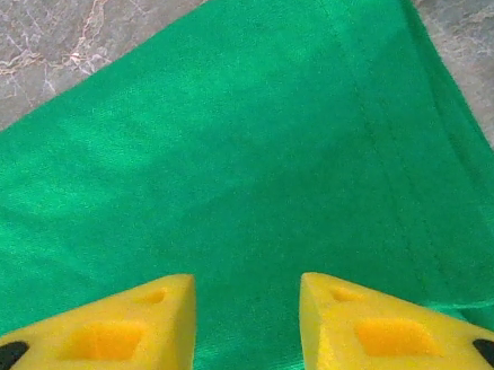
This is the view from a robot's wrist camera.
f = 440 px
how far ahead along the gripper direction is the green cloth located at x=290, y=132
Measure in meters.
0.053 m
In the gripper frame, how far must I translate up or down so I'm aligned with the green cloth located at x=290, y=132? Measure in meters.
Up by 0.012 m
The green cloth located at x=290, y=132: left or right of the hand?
Right
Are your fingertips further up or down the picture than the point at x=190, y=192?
Down
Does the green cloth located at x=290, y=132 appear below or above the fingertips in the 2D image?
Above
